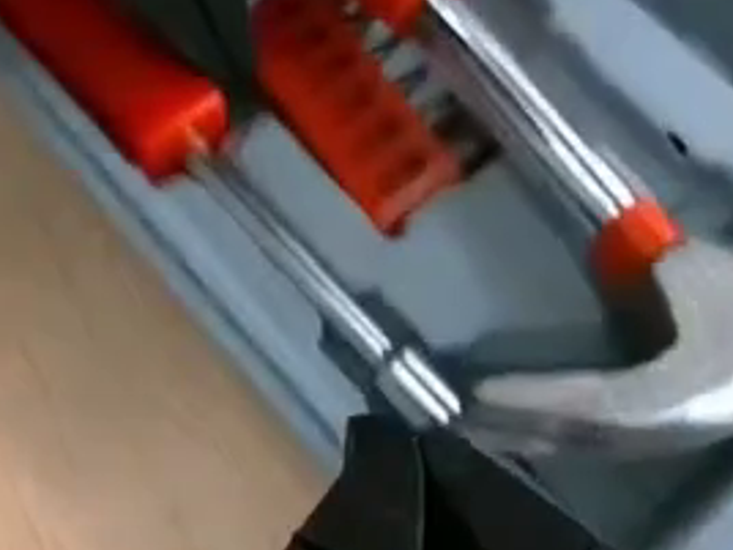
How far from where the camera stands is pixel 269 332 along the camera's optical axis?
0.430 ft

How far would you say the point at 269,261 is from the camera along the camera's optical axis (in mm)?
138

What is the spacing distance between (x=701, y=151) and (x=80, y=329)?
10.7 cm

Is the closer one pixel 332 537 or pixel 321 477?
pixel 332 537

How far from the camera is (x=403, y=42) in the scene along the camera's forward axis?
149 mm

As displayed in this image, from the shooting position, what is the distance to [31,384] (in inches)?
5.80

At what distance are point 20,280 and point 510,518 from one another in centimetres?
10.8

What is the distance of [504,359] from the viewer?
0.138 m

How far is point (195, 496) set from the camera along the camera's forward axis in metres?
0.141

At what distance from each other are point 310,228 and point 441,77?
0.107 ft

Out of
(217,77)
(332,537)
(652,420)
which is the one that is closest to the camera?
(332,537)

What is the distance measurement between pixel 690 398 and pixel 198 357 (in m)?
0.079

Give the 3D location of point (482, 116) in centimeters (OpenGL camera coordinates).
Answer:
(1.8, 2.5, -14.3)

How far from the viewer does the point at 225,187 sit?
14.3cm

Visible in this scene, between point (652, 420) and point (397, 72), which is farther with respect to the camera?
point (397, 72)

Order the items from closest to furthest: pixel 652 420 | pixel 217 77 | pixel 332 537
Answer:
pixel 332 537 < pixel 652 420 < pixel 217 77

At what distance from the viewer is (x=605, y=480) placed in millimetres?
131

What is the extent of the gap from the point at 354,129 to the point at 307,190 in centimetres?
1.3

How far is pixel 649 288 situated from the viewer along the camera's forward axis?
13.0cm

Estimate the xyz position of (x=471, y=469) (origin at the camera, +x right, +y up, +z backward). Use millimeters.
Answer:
(11, -20, -91)

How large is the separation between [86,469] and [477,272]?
7.1 cm

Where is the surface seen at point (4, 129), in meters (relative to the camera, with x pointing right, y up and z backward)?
(-0.068, 0.027, -0.166)

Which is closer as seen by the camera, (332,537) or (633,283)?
(332,537)
